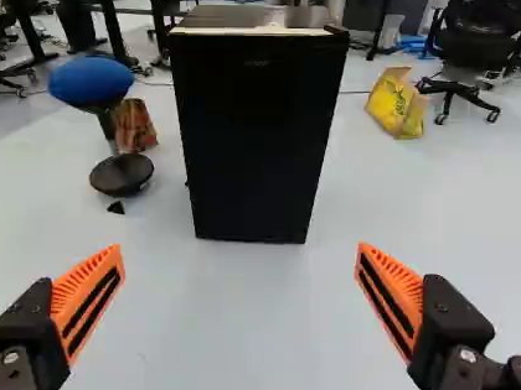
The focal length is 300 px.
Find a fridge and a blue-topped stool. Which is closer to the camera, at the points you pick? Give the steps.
Fridge: pixel (257, 131), depth ≈ 88.3 cm
Blue-topped stool: pixel (89, 82), depth ≈ 105.8 cm
Comparison: 88.3 < 105.8
Answer: fridge
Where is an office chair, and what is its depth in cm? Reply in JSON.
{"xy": [479, 0], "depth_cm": 162.4}
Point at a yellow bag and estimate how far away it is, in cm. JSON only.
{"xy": [395, 103], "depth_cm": 182.1}
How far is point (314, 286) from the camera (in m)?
1.062
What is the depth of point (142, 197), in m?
1.432
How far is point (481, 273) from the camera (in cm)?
109.8
